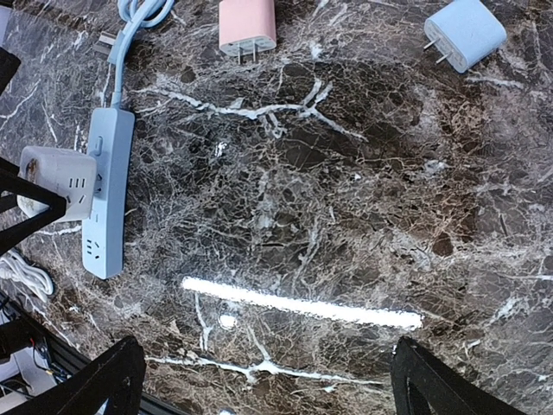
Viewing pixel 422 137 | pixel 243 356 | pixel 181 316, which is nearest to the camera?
pixel 422 137

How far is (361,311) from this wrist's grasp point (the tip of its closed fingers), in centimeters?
13.6

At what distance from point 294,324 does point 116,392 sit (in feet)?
0.56

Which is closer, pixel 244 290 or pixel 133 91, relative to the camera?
pixel 244 290

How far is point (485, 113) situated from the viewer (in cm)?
16.1

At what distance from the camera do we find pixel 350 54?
190 millimetres

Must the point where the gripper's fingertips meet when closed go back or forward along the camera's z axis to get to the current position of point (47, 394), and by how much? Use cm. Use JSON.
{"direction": "back", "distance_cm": 4.3}

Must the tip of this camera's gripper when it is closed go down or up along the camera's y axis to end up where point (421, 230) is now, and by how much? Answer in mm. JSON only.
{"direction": "up", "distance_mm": 36}

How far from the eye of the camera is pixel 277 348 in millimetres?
235

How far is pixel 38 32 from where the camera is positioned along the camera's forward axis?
34.4 cm

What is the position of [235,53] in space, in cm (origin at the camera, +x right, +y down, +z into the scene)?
(-2.6, -12.4, 21.4)

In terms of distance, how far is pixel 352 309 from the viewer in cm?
20.9

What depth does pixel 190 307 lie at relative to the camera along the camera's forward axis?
264 mm

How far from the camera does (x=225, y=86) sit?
0.23 meters

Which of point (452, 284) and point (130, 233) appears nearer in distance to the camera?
point (452, 284)

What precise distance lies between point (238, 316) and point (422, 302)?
0.496 feet

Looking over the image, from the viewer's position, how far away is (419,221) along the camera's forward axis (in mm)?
186

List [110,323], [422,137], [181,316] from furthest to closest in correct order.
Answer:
1. [110,323]
2. [181,316]
3. [422,137]

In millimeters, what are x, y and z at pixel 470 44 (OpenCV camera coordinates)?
(128, -103, 137)

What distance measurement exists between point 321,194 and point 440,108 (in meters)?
0.11

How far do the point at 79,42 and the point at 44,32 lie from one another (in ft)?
0.48

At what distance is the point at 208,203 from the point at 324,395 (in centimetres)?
19.8

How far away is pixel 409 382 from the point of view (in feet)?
0.26

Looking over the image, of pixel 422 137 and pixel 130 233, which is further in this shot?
pixel 130 233

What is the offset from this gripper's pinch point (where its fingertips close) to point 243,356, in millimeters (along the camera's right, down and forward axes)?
(-23, 85, 155)

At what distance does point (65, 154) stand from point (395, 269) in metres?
0.27

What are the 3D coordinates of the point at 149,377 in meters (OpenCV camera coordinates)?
(-0.145, 0.207, 0.303)
